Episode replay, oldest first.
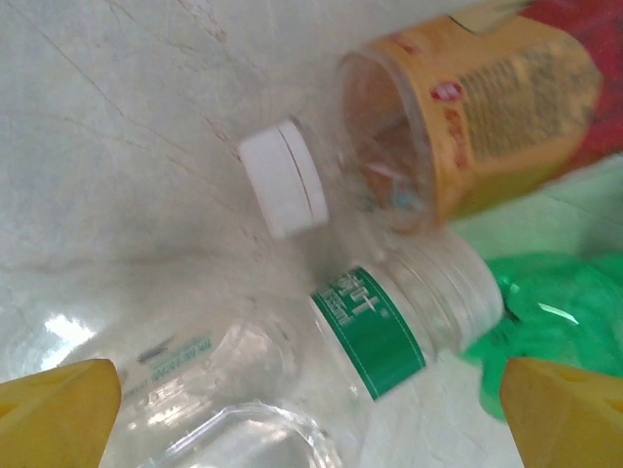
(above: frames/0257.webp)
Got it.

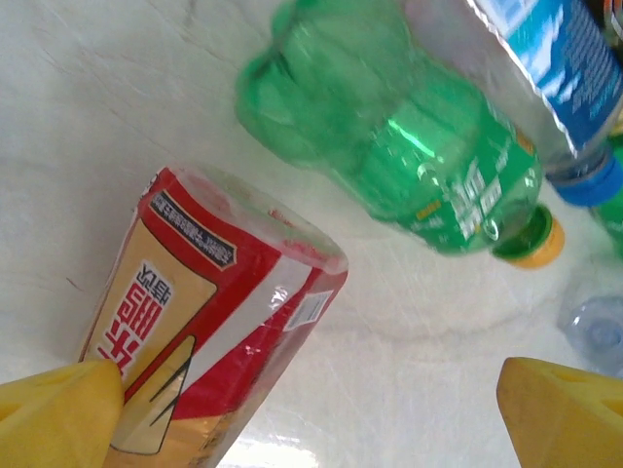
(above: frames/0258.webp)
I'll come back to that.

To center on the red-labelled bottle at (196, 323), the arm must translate left.
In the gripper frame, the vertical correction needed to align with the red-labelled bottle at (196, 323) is 1.9 centimetres up.
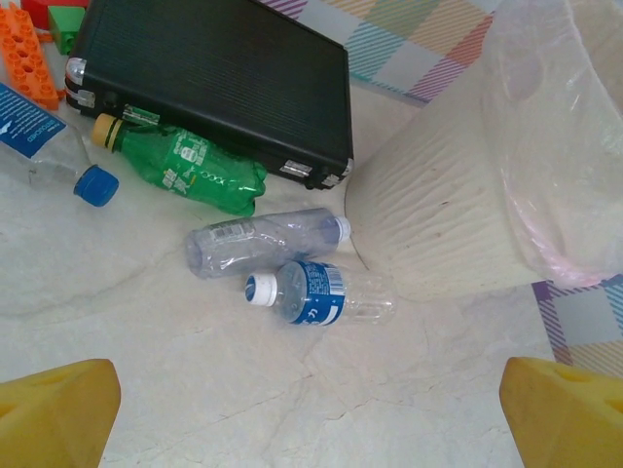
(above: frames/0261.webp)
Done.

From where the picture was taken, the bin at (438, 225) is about 37.3 centimetres away.
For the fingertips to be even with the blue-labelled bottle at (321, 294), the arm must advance 23.3 centimetres.
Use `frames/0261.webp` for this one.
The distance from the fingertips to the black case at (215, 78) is 36.4 centimetres.
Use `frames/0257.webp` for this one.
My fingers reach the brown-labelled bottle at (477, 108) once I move 4.0 centimetres to the right, 6.0 centimetres up and 2.7 centimetres forward.
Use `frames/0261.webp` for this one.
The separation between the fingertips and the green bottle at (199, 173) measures 29.2 centimetres.
